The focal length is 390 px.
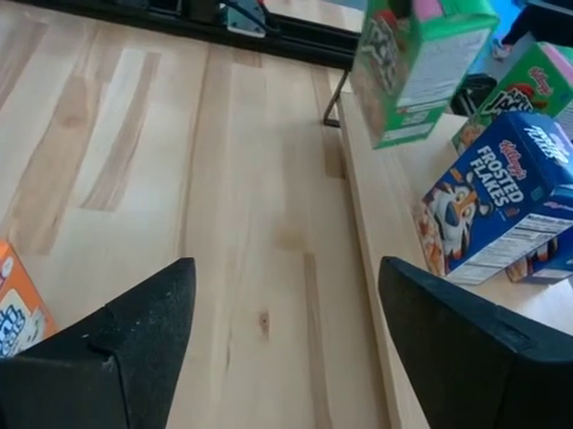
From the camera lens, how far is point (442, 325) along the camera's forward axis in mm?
79

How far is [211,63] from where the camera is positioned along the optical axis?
0.475 meters

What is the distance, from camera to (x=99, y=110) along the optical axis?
383 mm

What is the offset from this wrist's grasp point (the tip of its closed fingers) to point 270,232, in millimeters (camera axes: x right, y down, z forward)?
(-18, -1, 248)

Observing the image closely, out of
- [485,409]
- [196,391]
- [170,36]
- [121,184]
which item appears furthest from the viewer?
[170,36]

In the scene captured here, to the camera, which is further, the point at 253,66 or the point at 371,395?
the point at 253,66

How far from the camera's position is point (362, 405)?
0.294m

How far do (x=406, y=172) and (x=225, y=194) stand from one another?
0.179 metres

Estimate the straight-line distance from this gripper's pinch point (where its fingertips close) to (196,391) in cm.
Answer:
20.0

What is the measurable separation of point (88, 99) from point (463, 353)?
42.0 cm

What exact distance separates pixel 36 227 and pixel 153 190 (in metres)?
0.099

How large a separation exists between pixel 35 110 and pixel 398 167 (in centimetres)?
36.1

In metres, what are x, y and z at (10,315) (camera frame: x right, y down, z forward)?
(-0.138, 0.051, 0.184)

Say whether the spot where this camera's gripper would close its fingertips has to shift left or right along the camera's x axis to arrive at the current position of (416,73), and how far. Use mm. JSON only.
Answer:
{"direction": "right", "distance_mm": 72}

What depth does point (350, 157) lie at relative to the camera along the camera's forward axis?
0.386 meters

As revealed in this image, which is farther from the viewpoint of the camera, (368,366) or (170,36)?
(170,36)

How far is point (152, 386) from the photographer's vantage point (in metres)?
0.073

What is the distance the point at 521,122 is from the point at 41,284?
1.150 ft

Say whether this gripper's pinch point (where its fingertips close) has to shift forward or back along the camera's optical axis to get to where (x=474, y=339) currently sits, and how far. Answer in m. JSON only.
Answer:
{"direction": "back", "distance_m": 0.040}

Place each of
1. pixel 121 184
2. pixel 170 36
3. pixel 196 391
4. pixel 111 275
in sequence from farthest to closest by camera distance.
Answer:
pixel 170 36
pixel 121 184
pixel 111 275
pixel 196 391

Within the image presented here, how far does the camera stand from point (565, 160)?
0.241 m

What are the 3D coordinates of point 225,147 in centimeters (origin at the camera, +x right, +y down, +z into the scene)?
(-6.5, -7.1, 40.2)

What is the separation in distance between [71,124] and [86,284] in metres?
0.171

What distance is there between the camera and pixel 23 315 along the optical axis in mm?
200

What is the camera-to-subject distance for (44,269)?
0.280 m

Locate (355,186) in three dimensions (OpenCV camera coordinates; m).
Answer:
(0.063, -0.026, 0.364)
